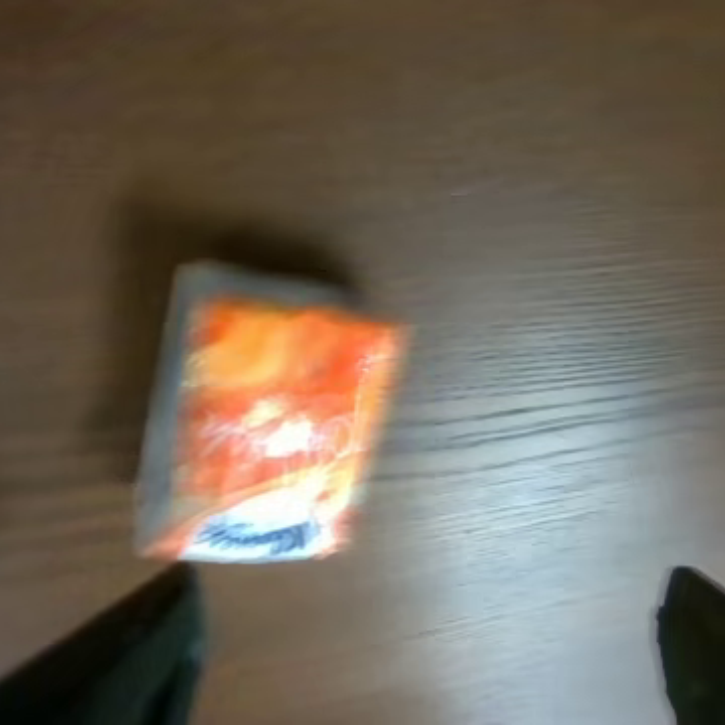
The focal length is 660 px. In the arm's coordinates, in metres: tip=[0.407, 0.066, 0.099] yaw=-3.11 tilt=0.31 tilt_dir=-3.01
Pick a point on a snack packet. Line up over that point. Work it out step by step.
Snack packet: pixel (276, 371)
Where the gripper would land: (336, 386)
Offset right in the picture ≈ -0.014 m
Offset up in the picture ≈ 0.006 m
Picture right, in the arm's axes = (cos(yaw), sin(yaw)) = (cos(-3.11), sin(-3.11)) = (-1.000, -0.032)
Picture up, in the arm's axes = (-sin(yaw), cos(yaw)) = (0.032, -1.000)
Move = offset right * picture right + offset up * picture up = -0.014 * (-1.000, -0.032) + 0.006 * (0.032, -1.000) = (0.014, -0.006) m
New position = tip + move = (0.407, 0.066) + (0.014, -0.006) = (0.421, 0.060) m
Length of the move = sqrt(0.014^2 + (-0.006)^2) = 0.015 m
Lined up before the move (within 0.02 m)? 0.015 < 0.02, so yes
